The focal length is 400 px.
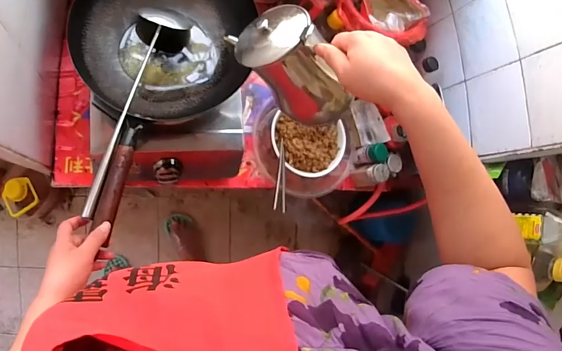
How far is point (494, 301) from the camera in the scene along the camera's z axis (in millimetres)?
256

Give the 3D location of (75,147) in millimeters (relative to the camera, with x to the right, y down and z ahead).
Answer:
(-419, -62, 751)

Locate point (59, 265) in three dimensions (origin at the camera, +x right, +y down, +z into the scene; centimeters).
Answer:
(-27.1, 11.2, 43.3)

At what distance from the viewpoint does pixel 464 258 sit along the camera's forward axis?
0.36m

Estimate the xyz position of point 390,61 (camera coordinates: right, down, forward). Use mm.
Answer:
(115, -116, 390)

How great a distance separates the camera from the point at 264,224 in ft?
4.77

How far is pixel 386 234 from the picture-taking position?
1455 millimetres

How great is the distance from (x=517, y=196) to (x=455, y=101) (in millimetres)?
228

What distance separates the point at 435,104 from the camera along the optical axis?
0.38 meters

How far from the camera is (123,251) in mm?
1268

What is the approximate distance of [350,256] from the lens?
60.35 inches

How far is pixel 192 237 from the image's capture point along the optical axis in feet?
4.35

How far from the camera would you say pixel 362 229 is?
1.41m
